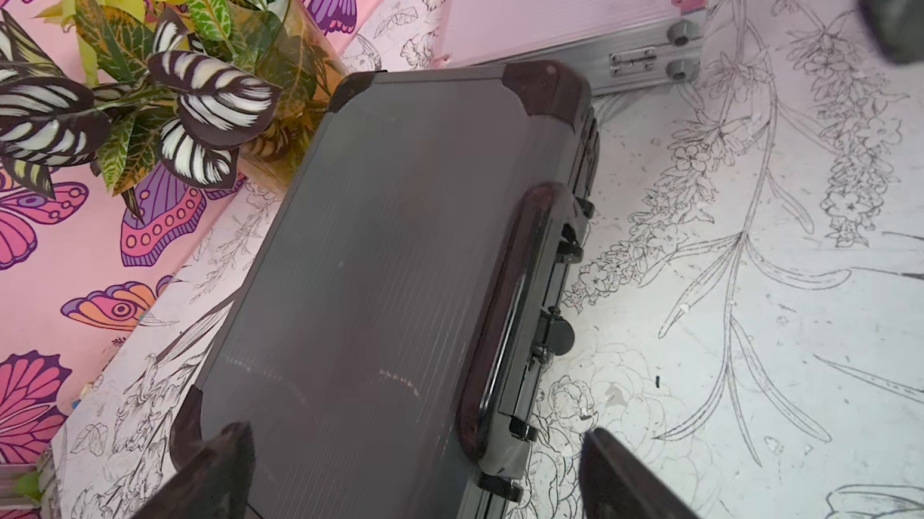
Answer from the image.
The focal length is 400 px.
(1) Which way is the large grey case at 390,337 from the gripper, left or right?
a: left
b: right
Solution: a
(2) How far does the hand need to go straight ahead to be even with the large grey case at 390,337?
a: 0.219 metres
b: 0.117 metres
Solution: b
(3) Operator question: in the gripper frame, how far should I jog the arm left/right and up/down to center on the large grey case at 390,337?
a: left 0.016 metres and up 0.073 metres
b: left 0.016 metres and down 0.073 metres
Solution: b
